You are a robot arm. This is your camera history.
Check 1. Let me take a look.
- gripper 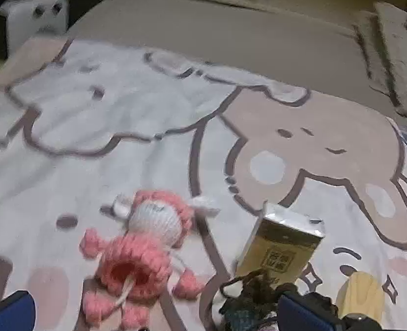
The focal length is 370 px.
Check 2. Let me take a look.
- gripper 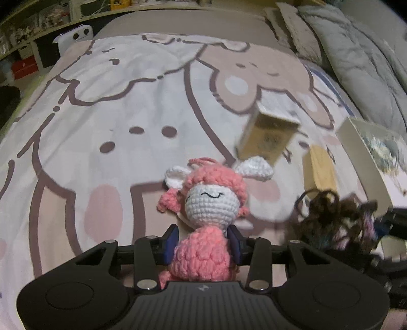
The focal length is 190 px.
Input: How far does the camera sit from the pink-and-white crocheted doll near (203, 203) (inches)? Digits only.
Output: 5.3
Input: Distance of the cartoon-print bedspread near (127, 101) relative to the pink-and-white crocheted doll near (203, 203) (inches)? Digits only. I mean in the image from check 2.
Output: 8.6
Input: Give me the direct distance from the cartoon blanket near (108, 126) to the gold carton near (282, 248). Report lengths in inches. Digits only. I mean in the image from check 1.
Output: 10.9
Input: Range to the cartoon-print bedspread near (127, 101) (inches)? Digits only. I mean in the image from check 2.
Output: 10.0
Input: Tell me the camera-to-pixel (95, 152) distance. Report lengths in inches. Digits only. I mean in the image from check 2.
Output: 7.8
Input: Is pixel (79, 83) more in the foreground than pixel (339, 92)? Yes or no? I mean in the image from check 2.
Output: yes
